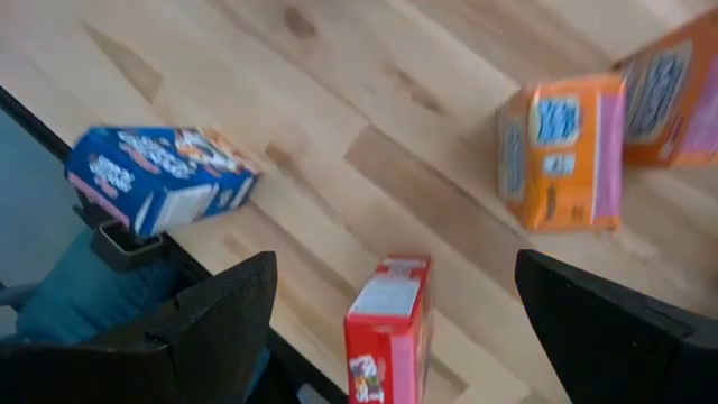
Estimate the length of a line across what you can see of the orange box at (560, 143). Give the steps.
Actual span ≈ 6.9 cm
Edges: (560, 81), (560, 229)
Span in the image = 229 − 81 = 148 px
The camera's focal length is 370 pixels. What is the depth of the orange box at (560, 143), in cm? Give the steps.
Distance from the camera = focal length × actual span ÷ span in the image = 370 × 6.9 ÷ 148 = 17.2 cm
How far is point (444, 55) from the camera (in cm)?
28.8
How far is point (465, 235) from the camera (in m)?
0.31
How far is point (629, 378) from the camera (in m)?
0.07
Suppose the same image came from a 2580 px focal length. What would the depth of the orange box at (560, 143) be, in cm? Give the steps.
Distance from the camera = focal length × actual span ÷ span in the image = 2580 × 6.9 ÷ 148 = 120.3 cm
